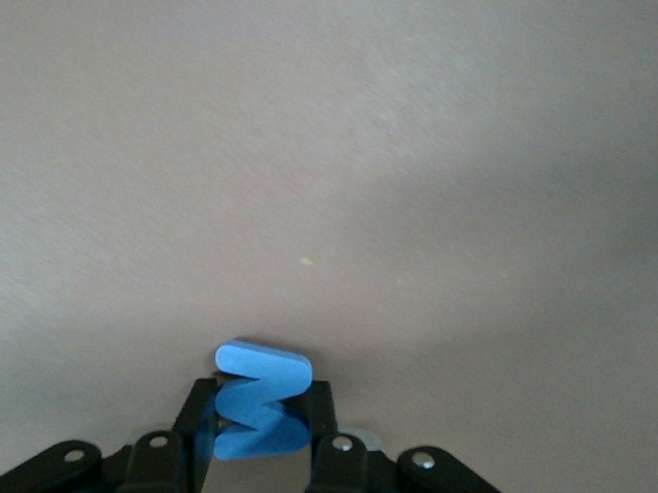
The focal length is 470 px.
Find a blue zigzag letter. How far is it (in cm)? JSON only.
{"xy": [264, 428], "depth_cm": 15.1}
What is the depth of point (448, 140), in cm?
15.9
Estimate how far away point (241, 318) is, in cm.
15.9
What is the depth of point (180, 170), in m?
0.158
